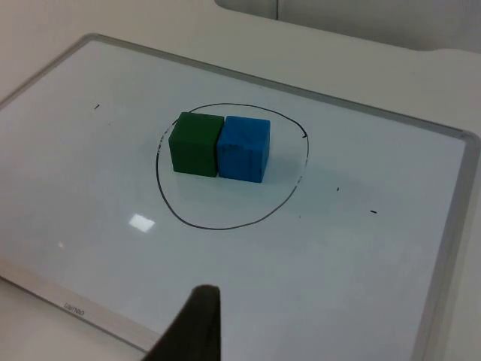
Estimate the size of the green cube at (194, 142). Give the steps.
True size ~ 6.6 cm
Edges: (190, 173), (198, 113)
Size in the image = sqrt((198 - 190)**2 + (173 - 113)**2) = 61 px
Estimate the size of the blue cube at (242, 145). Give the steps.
True size ~ 6.5 cm
Edges: (238, 179), (247, 118)
Size in the image = sqrt((247 - 238)**2 + (179 - 118)**2) = 62 px
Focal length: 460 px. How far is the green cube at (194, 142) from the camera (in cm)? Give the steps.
Depth = focal length * true size / size in the image = 460 * 6.6 / 61 = 49.8 cm
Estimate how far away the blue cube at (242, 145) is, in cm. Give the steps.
Depth = focal length * true size / size in the image = 460 * 6.5 / 62 = 48.2 cm
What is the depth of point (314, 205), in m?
0.477
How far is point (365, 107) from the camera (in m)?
0.583
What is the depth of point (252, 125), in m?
0.486
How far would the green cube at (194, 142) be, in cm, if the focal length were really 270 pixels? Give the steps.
Depth = focal length * true size / size in the image = 270 * 6.6 / 61 = 29.2 cm
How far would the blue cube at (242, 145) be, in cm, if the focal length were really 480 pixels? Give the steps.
Depth = focal length * true size / size in the image = 480 * 6.5 / 62 = 50.3 cm
